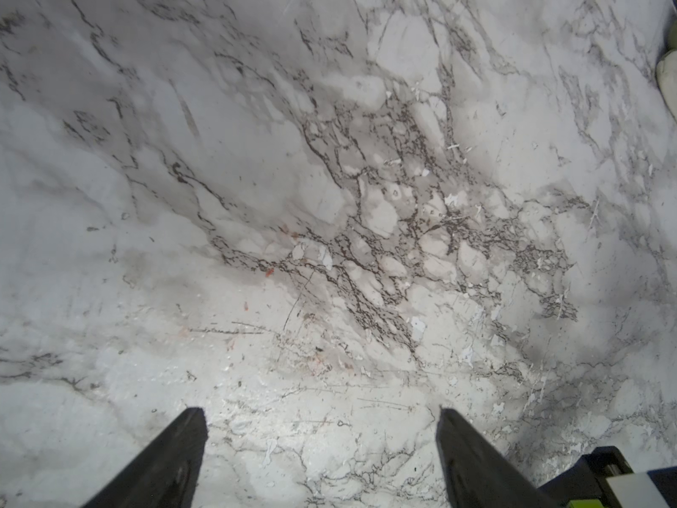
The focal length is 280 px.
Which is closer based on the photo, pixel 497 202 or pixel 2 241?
pixel 2 241

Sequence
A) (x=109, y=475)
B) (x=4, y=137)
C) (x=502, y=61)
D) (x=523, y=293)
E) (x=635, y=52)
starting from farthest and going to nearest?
(x=635, y=52) > (x=523, y=293) > (x=502, y=61) > (x=109, y=475) > (x=4, y=137)

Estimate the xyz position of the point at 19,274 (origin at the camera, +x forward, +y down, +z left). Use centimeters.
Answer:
(10.8, 0.8, 13.4)

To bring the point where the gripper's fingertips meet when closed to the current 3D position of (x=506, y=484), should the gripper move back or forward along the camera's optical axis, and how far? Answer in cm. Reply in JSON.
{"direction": "back", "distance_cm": 3.1}

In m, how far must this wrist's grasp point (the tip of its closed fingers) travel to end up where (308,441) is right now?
0.105

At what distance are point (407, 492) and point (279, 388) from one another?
0.144 m

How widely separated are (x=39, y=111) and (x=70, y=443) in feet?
0.451

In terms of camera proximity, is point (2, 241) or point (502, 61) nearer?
point (2, 241)

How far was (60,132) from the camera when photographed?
4.37 inches

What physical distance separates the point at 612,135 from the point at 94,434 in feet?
1.526

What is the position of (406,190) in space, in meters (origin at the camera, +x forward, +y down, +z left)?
(0.196, -0.039, -0.045)

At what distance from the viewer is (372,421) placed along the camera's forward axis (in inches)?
7.95

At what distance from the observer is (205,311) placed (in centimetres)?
14.4

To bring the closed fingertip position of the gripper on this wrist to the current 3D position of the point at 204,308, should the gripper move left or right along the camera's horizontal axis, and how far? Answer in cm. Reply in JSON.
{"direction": "left", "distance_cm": 6.3}

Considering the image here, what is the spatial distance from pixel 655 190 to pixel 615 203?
8.4 cm

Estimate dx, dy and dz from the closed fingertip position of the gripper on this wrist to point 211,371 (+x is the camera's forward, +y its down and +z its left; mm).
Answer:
(54, 7, 61)

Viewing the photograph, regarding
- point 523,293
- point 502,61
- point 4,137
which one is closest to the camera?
point 4,137

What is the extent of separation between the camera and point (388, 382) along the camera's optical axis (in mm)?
204

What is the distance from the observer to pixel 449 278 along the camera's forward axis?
0.222 metres

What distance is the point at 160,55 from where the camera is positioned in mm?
126

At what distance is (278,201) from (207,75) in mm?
66

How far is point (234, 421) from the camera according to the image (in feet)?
0.513

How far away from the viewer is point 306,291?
6.66 inches

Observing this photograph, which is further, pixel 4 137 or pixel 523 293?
pixel 523 293

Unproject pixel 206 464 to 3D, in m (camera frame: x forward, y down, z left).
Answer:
(0.151, 0.110, 0.074)

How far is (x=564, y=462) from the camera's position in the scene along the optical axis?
327mm

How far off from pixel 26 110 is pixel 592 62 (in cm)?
40.5
